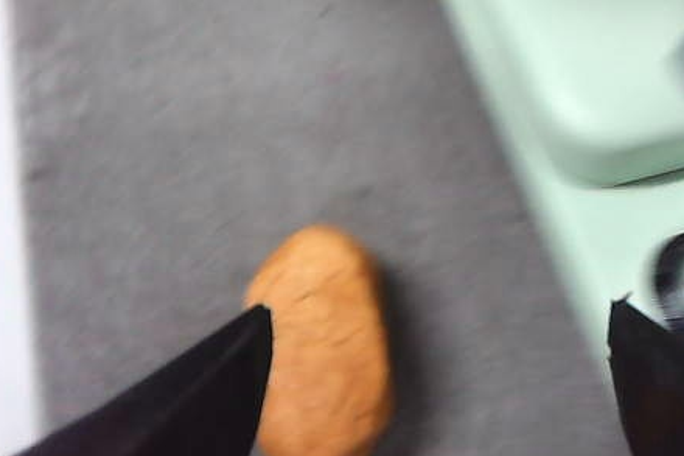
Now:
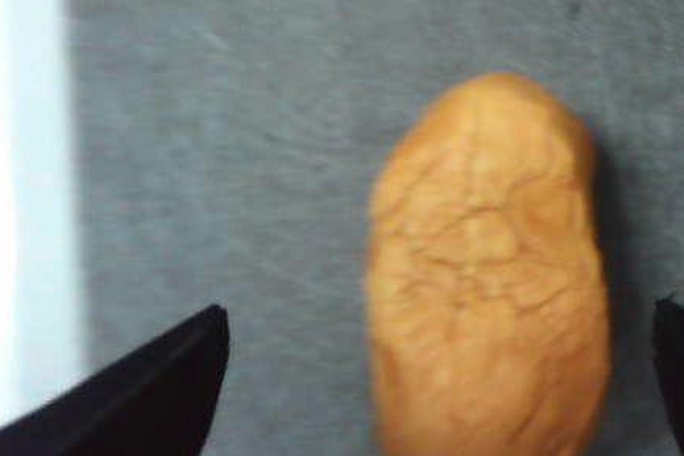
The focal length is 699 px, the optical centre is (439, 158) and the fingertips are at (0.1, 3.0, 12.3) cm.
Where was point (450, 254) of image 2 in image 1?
[292, 320]
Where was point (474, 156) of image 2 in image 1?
[304, 266]
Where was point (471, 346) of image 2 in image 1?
[308, 365]
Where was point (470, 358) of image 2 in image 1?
[308, 372]
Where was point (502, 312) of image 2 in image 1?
[324, 345]
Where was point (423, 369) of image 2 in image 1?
[282, 381]
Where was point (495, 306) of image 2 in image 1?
[320, 343]
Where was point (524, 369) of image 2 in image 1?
[338, 374]
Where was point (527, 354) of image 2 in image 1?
[339, 366]
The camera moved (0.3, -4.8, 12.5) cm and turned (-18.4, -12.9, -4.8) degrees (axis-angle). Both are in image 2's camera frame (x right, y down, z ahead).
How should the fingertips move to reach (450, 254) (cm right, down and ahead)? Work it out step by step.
Match in image 1: (292, 320)
Lens distortion: small
Corrected for the turn = (292, 320) rotated by (18.4, 12.9, 4.8) degrees = (451, 85)
Disparity in y = 85 - 254 = -169 px
Pixels from centre = 85 - 158 = -73 px
Depth = (focal length × move down - pixels from centre × move ahead) / disparity = (699 × (-4.8) - (-73) × 12.5) / (-169) = (-3355.2 - (-912.5)) / (-169) = -2442.7 / (-169) = 14.5 cm
Right of the camera = (x - centre x) × depth / focal length = (450 - 439) × 14.5 / 699 = 0.2 cm
Down from the camera = (y - centre y) × depth / focal length = (254 - 158) × 14.5 / 699 = 2.0 cm
Offset = (right, down, depth) - fingertips = (0.2, 2.0, 14.5) - (0.1, 3.0, 12.3) = (0.1, -1.0, 2.2) cm
Between the fingers? no
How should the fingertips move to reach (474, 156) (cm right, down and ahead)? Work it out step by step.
Match in image 1: (304, 266)
Lens distortion: small
Corrected for the turn = (304, 266) rotated by (18.4, 12.9, 4.8) degrees = (465, 34)
Disparity in y = 34 - 156 = -122 px
Pixels from centre = 34 - 158 = -124 px
Depth = (focal length × move down - pixels from centre × move ahead) / disparity = (699 × (-4.8) - (-124) × 12.5) / (-122) = (-3355.2 - (-1550)) / (-122) = -1805.2 / (-122) = 14.8 cm
Right of the camera = (x - centre x) × depth / focal length = (474 - 439) × 14.8 / 699 = 0.7 cm
Down from the camera = (y - centre y) × depth / focal length = (156 - 158) × 14.8 / 699 = 0.0 cm
Offset = (right, down, depth) - fingertips = (0.7, 0.0, 14.8) - (0.1, 3.0, 12.3) = (0.6, -3.0, 2.5) cm
Between the fingers? no
